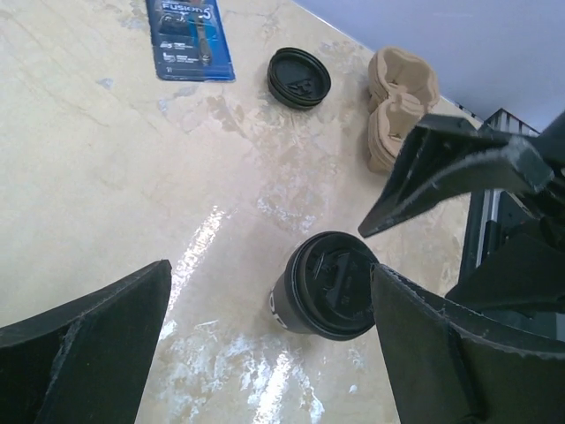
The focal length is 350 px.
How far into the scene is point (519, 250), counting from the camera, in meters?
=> approx. 0.236 meters
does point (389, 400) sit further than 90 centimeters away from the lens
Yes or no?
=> no
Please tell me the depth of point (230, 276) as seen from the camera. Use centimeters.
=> approx. 37.1 centimeters
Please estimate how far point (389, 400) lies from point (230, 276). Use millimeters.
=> approx. 222 millimeters
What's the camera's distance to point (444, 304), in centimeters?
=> approx. 9.8 centimeters
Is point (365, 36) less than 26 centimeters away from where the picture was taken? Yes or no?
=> no
